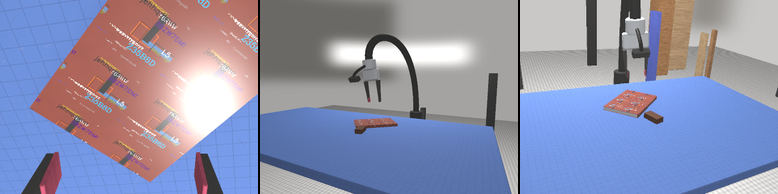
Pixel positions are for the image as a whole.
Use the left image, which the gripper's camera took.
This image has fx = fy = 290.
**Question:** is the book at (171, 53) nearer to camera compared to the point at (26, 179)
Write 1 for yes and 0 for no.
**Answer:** 1

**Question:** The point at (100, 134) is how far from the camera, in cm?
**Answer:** Approximately 30.0cm.

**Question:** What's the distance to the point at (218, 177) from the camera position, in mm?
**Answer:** Approximately 329mm.

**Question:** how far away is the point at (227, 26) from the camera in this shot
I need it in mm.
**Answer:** Approximately 218mm.

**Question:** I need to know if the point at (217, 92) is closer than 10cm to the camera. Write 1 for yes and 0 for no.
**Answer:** 0

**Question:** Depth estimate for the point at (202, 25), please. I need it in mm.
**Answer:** Approximately 221mm.

